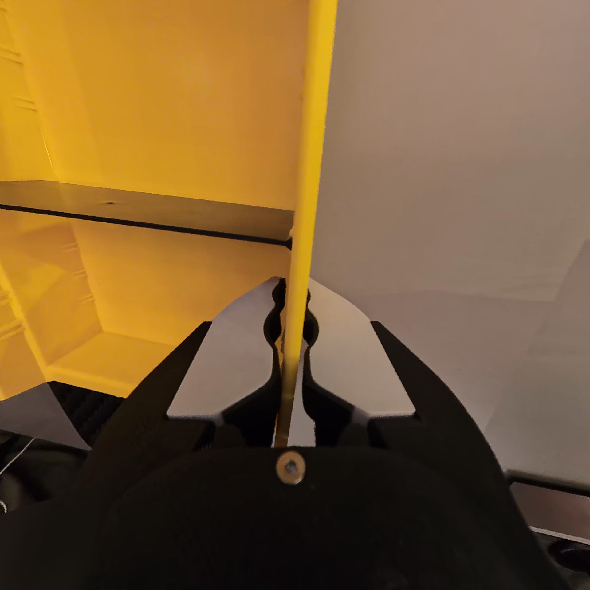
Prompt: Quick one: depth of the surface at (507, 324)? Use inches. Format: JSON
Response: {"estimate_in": 6.4}

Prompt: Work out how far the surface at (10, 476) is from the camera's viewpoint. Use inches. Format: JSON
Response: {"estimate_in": 14.5}

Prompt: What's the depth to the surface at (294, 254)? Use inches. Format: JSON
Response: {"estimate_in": 3.3}

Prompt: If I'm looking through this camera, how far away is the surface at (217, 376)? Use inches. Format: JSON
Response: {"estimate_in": 2.9}

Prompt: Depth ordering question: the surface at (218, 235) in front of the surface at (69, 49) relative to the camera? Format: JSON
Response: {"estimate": true}

